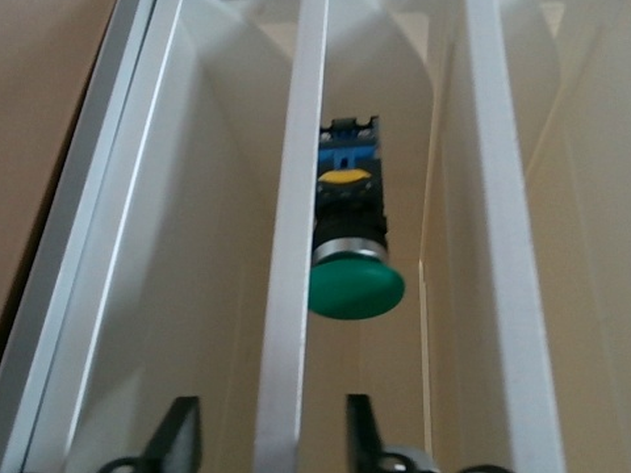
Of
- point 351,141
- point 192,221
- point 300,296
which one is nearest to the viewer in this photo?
point 300,296

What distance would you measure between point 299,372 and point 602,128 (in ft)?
0.583

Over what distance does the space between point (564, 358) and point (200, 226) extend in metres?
0.197

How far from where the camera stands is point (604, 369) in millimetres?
225

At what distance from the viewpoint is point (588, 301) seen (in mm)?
240

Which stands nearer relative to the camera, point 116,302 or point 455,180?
point 116,302

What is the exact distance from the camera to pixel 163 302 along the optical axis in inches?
8.55

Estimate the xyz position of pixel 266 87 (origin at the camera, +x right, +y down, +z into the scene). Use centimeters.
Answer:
(-2.6, -7.9, 27.0)

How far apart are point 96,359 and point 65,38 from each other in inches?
4.65

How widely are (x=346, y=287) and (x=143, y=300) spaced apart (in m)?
0.083

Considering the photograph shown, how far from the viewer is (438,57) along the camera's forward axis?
24.9 cm

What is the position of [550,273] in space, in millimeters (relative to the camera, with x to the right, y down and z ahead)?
(128, 20, 280)

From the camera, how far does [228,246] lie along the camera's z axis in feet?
0.970

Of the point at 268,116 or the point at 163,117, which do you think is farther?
the point at 268,116

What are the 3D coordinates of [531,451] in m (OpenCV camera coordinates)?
(0.054, 0.054, 0.129)

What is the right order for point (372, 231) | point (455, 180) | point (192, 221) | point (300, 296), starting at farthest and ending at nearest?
point (192, 221), point (455, 180), point (372, 231), point (300, 296)

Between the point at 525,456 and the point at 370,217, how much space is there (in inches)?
3.46

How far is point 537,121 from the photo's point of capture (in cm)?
27.6

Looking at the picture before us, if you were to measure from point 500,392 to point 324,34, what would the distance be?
147 mm

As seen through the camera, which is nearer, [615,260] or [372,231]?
[372,231]

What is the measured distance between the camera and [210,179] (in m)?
0.268

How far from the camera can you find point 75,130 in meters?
0.192

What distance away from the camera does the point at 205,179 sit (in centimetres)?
26.2
